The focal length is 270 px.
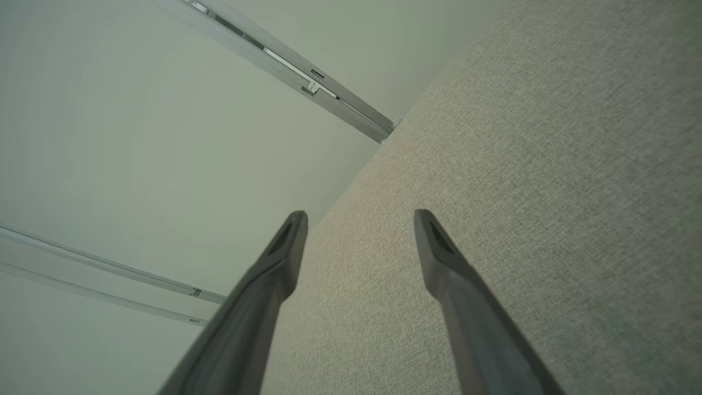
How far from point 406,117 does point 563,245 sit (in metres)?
0.30

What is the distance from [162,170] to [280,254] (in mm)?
876

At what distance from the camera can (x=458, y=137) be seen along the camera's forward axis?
265 millimetres

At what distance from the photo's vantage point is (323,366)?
0.932ft

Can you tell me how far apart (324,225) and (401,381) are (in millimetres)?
299

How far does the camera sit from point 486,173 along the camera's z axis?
0.705 feet

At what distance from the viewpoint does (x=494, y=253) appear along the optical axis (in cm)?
18.1

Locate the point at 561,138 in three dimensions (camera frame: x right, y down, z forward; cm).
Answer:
(13.9, -3.8, 17.7)

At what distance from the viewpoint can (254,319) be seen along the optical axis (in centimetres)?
6.5

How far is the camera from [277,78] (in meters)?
0.65

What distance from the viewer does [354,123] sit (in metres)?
0.72

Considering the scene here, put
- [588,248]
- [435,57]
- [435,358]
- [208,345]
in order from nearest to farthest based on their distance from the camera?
[208,345] < [588,248] < [435,358] < [435,57]

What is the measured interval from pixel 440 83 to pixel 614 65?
0.21m

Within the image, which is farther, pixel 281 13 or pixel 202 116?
pixel 202 116

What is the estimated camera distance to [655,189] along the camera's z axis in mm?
126

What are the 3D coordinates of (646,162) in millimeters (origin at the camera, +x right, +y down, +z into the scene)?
(151, -17, 133)

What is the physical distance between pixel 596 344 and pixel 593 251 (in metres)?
0.04

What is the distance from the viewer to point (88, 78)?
0.62 m

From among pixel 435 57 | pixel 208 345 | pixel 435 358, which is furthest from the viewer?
pixel 435 57

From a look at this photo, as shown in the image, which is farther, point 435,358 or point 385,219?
point 385,219

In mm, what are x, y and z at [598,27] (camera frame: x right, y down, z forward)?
(180, -124, 189)

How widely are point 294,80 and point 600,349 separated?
0.69 meters
